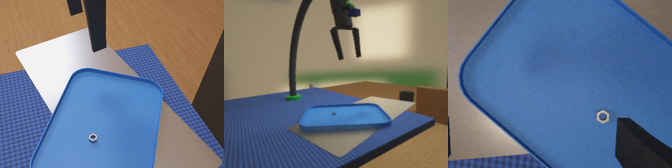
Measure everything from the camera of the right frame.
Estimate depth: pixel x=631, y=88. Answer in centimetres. 36.7 centimetres
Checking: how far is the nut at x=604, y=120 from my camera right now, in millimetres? 363 millimetres
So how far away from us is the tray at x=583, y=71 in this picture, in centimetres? 36.4 centimetres
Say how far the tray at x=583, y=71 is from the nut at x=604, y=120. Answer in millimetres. 70 millimetres
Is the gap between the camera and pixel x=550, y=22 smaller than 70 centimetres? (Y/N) Y
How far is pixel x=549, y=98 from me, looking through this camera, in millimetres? 365 millimetres
